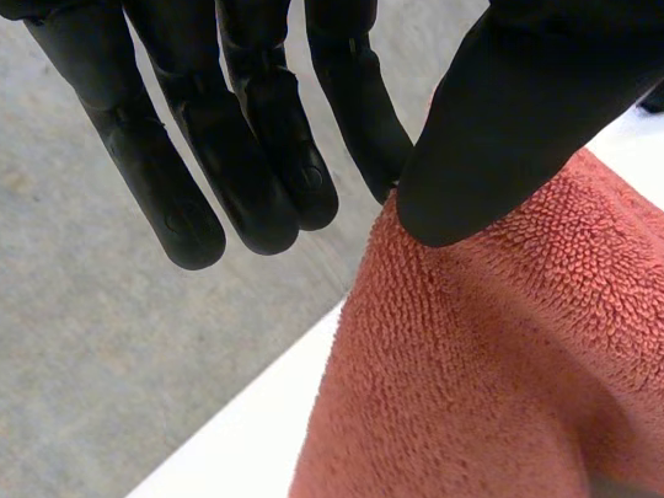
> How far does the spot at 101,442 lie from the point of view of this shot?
It's roughly 63.4 centimetres from the lens.
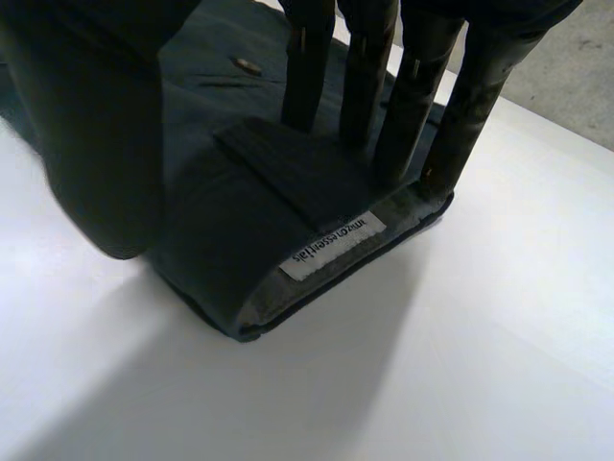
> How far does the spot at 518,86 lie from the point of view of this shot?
It's roughly 58.9 centimetres from the lens.
